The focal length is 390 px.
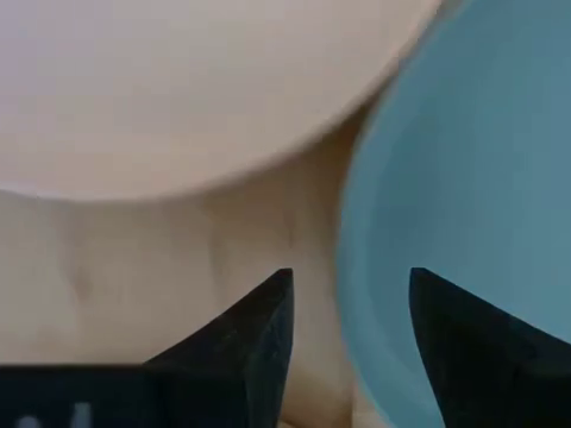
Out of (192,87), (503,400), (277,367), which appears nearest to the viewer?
(503,400)

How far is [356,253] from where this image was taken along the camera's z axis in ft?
0.380

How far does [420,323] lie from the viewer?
0.309ft

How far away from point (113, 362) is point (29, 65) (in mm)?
91

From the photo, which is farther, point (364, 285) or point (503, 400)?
point (364, 285)

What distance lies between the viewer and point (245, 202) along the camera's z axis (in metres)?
0.116

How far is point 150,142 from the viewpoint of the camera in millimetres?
108

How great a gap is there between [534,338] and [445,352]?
21mm

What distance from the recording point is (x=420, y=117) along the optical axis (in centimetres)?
10.8

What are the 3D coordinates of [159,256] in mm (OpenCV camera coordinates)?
(-37, 13, 120)

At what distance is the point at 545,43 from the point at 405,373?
11.1 centimetres

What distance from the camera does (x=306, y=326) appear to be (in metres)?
0.124

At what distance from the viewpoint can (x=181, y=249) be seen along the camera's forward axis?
0.389 feet

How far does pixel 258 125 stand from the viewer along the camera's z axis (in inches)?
4.10

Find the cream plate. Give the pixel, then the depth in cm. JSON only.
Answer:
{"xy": [156, 83], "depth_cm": 10.5}

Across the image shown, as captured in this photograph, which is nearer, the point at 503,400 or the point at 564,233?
the point at 503,400

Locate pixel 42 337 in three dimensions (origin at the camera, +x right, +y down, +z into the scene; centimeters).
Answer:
(-7.6, 3.9, 12.9)

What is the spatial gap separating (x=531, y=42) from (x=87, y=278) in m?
0.145
